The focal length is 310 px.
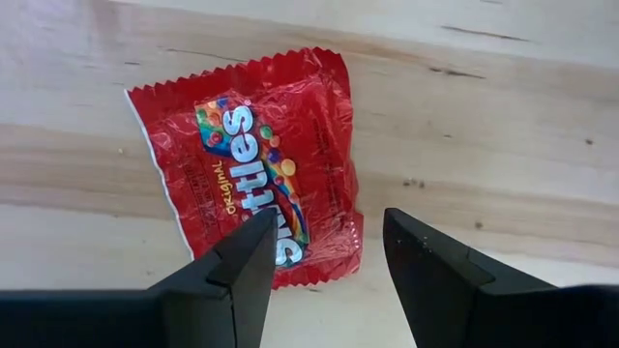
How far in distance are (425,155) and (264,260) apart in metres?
0.064

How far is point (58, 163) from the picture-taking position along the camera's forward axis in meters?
0.116

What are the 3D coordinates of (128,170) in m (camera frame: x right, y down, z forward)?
(-0.066, -0.001, 0.115)

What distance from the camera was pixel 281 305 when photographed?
13.3 cm

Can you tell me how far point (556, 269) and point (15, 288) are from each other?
22.6 centimetres

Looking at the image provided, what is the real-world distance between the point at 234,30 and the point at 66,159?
3.12 inches

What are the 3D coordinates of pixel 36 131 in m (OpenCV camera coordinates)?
(-0.097, -0.015, 0.112)

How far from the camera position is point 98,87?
10.5 cm

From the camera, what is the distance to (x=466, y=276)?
0.208 ft

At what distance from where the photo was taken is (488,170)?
4.24 inches

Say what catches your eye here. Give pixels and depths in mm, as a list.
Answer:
- red candy (261, 155): 100 mm

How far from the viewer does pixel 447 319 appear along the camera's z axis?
0.069 meters

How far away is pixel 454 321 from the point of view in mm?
67

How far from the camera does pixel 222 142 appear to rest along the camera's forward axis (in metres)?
0.100

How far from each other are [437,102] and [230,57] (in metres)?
0.067
